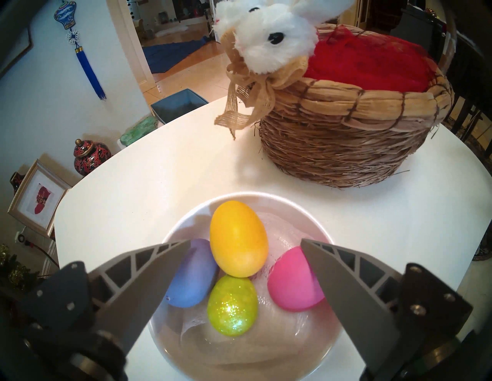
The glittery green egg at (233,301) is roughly 0.032 metres across.
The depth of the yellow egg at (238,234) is 0.121 metres.
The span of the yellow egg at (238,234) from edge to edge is 0.039 metres.
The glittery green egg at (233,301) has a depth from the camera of 0.113 metres.
